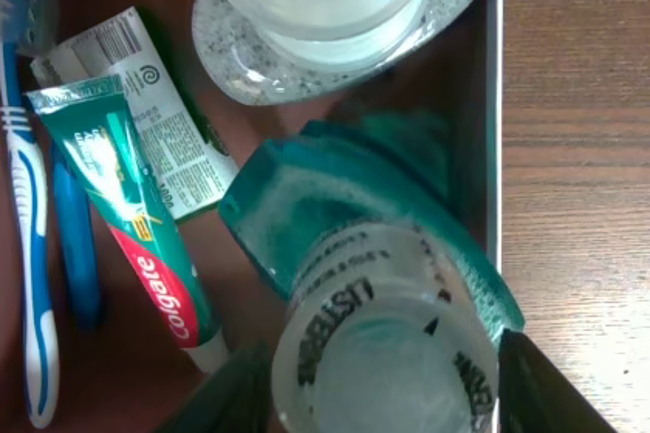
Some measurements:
Move the end effector until it points at the toothpaste tube @ column 82, row 110 — how far in each direction, sideways and vertical (cm)? A rough figure will do. Digits only. Count right and down as positive.
Answer: [-10, -2]
Which way is the blue toothbrush @ column 14, row 6 from the fingertips, left or right, and how far (cm)? A rough figure will do. Digits only. Positive means right.
Answer: -13
How far is it, along the gripper's heading, from the fingertips to the blue toothbrush @ column 14, row 6 (cm)? A rough figure will do. Digits only.
Answer: 12
How far must the jaws travel forward to reach the level of the toothpaste tube @ column 82, row 110 (cm)? A rough figure will do. Digits only.
Answer: 10
